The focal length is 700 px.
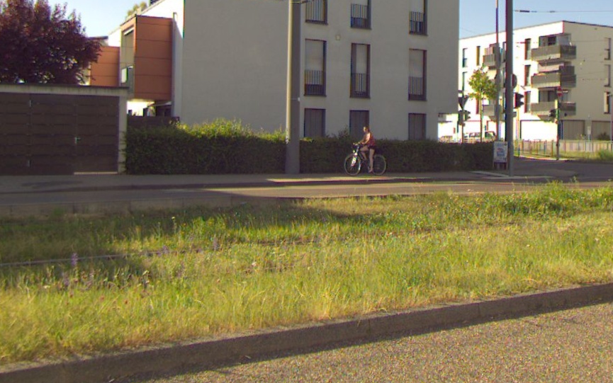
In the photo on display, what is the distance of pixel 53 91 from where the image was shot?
20681 millimetres

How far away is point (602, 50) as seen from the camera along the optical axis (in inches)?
2972

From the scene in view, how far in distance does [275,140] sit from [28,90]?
8.00m

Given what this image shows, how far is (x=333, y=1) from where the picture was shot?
29247 mm

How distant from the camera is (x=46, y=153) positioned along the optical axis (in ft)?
68.3

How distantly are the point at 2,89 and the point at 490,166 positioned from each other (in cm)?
1853

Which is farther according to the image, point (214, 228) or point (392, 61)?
point (392, 61)

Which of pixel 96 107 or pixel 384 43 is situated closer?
pixel 96 107

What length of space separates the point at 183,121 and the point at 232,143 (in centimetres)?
173

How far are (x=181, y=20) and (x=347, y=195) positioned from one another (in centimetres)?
1410

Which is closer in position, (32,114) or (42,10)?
(32,114)

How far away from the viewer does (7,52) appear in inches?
994

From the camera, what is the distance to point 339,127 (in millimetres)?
25960

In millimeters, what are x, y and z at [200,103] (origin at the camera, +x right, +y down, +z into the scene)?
(-4036, -3266, 26654)

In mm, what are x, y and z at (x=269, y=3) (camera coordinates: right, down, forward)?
(-1485, -7305, 27693)

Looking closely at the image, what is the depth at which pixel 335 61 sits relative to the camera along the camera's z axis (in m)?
29.6

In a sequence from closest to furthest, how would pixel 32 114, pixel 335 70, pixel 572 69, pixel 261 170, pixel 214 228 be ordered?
pixel 214 228 < pixel 32 114 < pixel 261 170 < pixel 335 70 < pixel 572 69

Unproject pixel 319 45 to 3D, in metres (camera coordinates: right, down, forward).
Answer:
(0.55, -5.96, 29.26)

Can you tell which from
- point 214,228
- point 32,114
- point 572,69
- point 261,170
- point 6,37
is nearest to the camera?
point 214,228

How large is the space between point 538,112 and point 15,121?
65090mm

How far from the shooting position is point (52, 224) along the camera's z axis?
34.7 ft

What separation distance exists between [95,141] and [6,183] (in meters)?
4.14

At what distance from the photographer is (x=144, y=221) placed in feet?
35.4
